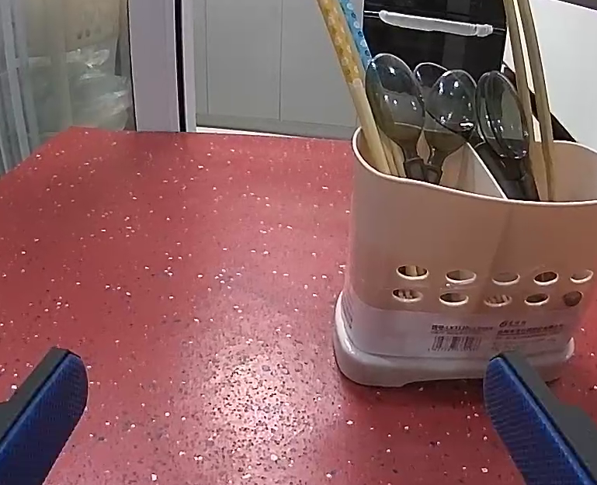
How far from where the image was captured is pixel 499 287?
22.9 cm

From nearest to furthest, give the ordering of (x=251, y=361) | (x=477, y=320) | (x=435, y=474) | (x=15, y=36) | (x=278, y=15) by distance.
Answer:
1. (x=435, y=474)
2. (x=477, y=320)
3. (x=251, y=361)
4. (x=15, y=36)
5. (x=278, y=15)

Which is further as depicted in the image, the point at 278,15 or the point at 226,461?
the point at 278,15

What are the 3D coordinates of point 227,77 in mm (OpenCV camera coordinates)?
(-322, -743, 2065)

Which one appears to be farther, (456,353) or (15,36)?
(15,36)

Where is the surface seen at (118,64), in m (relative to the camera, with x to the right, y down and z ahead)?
(-0.313, -0.306, 0.750)

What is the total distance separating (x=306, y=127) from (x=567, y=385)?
194.3cm

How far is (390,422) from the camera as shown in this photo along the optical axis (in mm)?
250

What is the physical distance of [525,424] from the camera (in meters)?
0.090

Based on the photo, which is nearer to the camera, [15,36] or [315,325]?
[315,325]

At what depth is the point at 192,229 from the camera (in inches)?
16.25

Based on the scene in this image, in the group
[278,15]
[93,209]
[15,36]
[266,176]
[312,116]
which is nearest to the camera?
[93,209]

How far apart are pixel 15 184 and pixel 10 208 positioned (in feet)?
0.197

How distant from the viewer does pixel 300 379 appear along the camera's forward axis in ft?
0.907

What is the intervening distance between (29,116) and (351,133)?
1.549 meters

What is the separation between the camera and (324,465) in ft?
0.743

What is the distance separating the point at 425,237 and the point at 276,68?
1.935 m

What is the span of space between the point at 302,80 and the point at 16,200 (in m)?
1.711

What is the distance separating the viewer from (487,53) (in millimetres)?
1742

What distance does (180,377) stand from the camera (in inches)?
10.72

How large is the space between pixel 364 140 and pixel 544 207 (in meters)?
0.102

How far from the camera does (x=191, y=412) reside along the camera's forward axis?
0.251 meters

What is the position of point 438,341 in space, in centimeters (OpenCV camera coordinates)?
(7.7, 5.5, 25.3)
